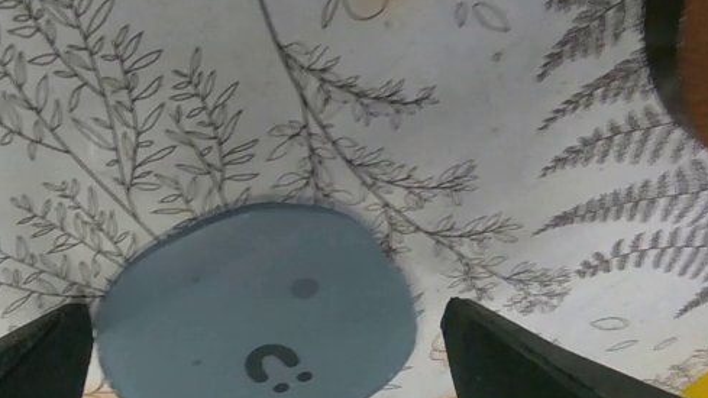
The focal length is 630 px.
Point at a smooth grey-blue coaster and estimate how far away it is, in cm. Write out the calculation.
Location: (256, 322)
Edge pixels: (119, 394), (387, 260)
Size in the image = sqrt((387 - 119)^2 + (394 - 260)^2) = 300 px
Actual size: about 7.9 cm
Distance from the camera = focal length * actual size / size in the image = 630 * 7.9 / 300 = 16.6 cm
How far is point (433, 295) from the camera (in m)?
0.163
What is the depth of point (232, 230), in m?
0.139
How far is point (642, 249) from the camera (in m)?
0.164
